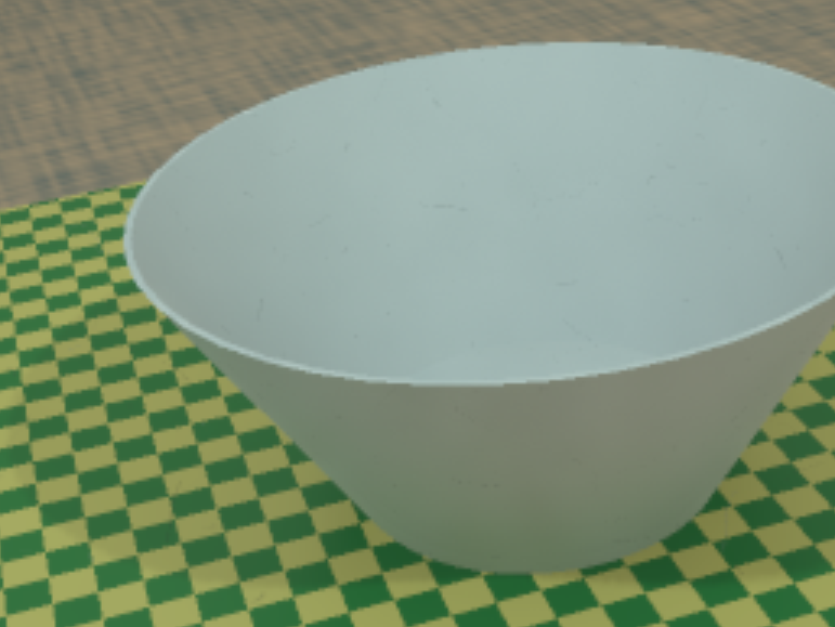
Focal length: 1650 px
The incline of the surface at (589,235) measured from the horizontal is 61 deg.
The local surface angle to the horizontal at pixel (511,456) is 60 deg.
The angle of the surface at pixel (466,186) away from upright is 29 deg.
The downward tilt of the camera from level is 29 deg.
